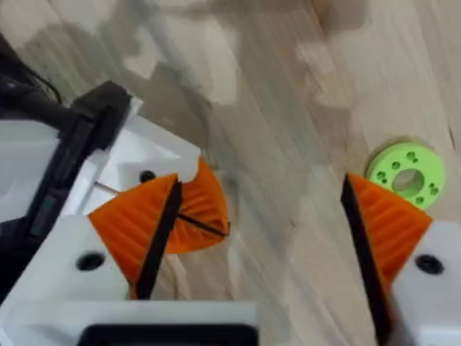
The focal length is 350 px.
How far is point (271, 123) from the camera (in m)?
0.391
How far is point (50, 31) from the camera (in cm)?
34.8
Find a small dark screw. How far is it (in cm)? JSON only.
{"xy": [429, 264], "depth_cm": 11.5}
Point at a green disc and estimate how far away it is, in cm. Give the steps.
Location: (406, 167)
Opposite edges: (379, 153), (442, 188)
Size in pixels = √((442 - 379)² + (188 - 153)²) = 72 px
True size ≈ 8.6 cm
Distance from the camera = focal length · true size / size in pixels = 350 · 8.6 / 72 = 41.8 cm
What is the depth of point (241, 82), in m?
0.373
